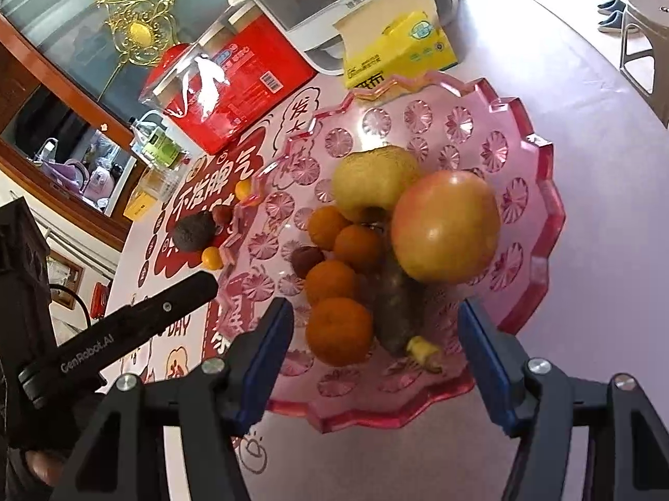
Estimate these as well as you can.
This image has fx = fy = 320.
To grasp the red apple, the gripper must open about 6.0 centimetres.
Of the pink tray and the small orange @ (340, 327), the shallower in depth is the small orange.
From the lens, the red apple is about 15.6 centimetres away.
